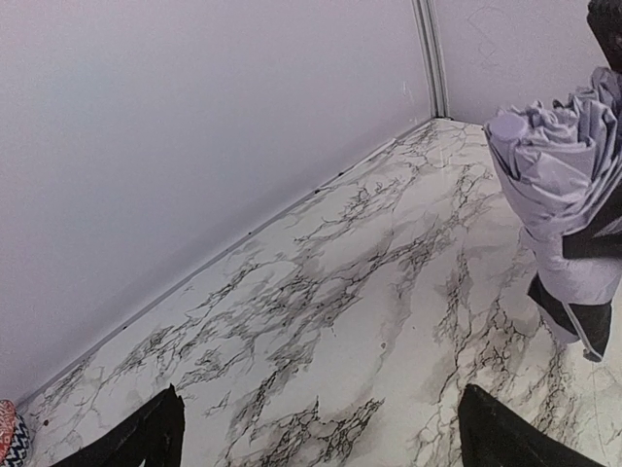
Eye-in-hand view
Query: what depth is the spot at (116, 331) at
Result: 417 mm
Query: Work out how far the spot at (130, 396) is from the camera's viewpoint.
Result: 310 mm
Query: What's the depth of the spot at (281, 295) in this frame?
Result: 382 mm
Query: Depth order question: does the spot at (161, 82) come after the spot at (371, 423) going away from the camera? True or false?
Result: true
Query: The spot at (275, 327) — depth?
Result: 344 mm
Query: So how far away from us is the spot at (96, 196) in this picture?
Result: 369 mm
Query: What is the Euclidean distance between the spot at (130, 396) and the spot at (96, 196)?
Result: 260 mm
